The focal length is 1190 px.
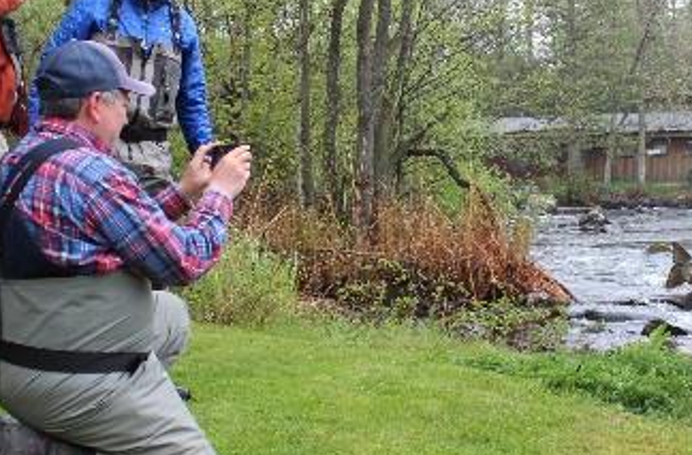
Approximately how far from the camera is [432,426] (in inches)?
189

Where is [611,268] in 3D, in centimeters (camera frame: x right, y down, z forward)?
(397, 61, 1752)

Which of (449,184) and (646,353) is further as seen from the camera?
(449,184)

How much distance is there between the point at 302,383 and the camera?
217 inches

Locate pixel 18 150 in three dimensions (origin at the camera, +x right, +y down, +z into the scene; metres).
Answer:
(-0.89, -0.21, 3.33)

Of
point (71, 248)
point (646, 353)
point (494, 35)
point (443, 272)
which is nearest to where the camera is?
point (71, 248)

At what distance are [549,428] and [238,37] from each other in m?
12.3

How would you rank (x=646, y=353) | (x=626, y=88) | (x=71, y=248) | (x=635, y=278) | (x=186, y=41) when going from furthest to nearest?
(x=626, y=88), (x=635, y=278), (x=646, y=353), (x=186, y=41), (x=71, y=248)

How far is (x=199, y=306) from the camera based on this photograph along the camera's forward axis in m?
7.98

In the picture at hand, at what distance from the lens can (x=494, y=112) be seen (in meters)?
36.9

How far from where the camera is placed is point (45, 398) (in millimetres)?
3262

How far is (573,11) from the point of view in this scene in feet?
135

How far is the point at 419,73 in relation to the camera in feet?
57.0

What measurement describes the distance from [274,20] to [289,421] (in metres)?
12.3

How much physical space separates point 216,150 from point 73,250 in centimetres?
76

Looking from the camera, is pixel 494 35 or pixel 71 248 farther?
pixel 494 35

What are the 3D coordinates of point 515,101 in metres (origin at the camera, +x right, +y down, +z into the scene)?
(5.52, -4.10, 38.25)

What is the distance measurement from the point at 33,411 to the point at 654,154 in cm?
4403

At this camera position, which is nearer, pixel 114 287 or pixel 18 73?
pixel 114 287

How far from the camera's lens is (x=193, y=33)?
17.7ft

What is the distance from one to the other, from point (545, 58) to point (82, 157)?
39940mm

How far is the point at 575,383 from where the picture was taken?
20.2 feet

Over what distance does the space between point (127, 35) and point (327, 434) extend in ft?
6.22
